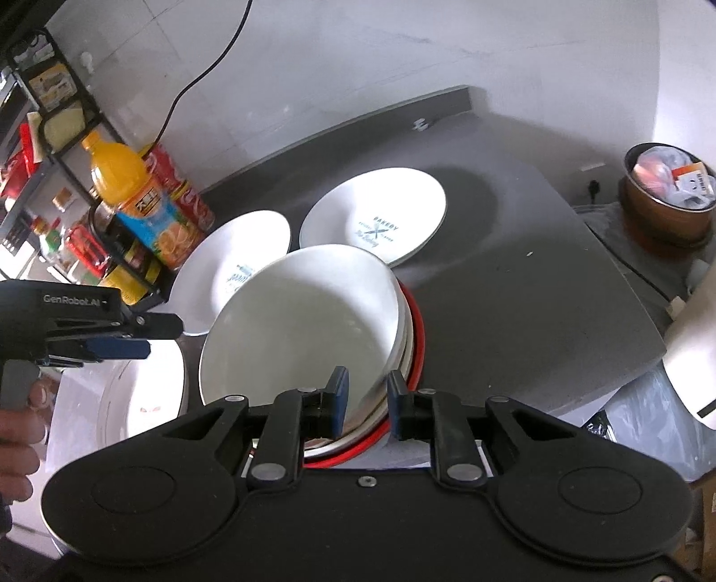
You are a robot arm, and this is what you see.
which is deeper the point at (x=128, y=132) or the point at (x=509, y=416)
the point at (x=128, y=132)
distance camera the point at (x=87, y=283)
451 millimetres
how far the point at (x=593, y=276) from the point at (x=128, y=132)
714 millimetres
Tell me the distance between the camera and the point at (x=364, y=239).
381 millimetres
